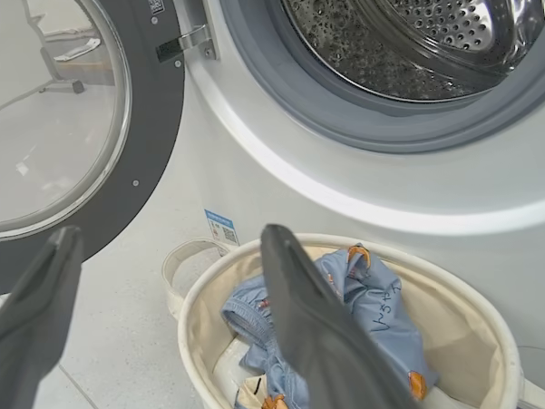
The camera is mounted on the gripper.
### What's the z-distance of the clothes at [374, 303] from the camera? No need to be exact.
506 millimetres

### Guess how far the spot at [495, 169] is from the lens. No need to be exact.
436 millimetres

